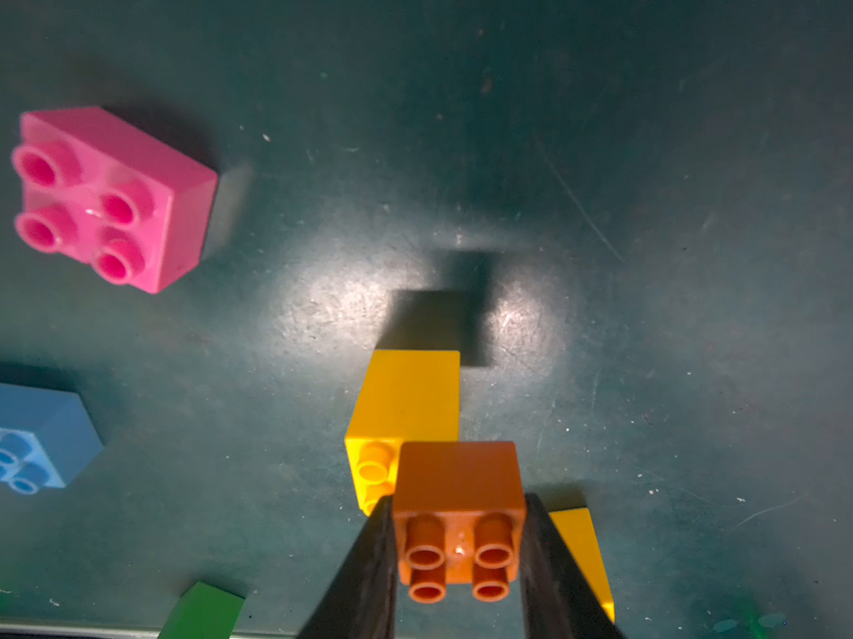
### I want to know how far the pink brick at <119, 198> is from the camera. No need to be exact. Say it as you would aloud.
Four inches.

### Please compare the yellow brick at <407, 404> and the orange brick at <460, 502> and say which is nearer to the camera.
The orange brick.

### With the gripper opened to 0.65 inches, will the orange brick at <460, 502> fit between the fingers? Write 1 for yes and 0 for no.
0

